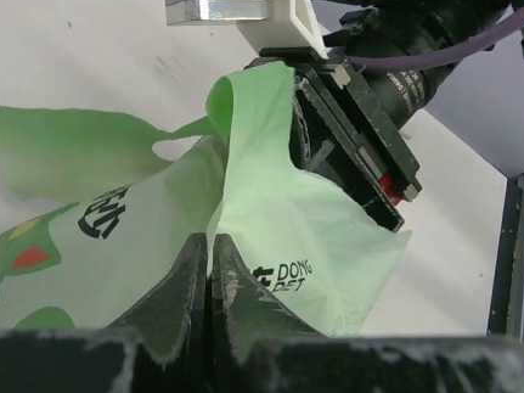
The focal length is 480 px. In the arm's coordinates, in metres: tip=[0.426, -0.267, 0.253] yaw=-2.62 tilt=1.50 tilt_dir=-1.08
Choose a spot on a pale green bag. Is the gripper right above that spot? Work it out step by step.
Pale green bag: pixel (73, 267)
Going straight down, the gripper lands at: (85, 389)
Gap right in the picture ≈ -0.035 m
Gap up in the picture ≈ 0.011 m
Picture right, in the arm's axes = (cos(yaw), sin(yaw)) = (cos(-2.62), sin(-2.62)) = (-0.867, -0.498)
Picture up, in the arm's axes = (-sin(yaw), cos(yaw)) = (0.498, -0.867)
Move = gap right × picture right + gap up × picture up = -0.035 × (-0.867, -0.498) + 0.011 × (0.498, -0.867) = (0.036, 0.008) m
New position = tip + move = (0.426, -0.267) + (0.036, 0.008) = (0.462, -0.259) m
Length of the move = √(0.036² + 0.008²) = 0.037 m
Lined up (within 0.02 m)? 0.037 ≥ 0.02, so no
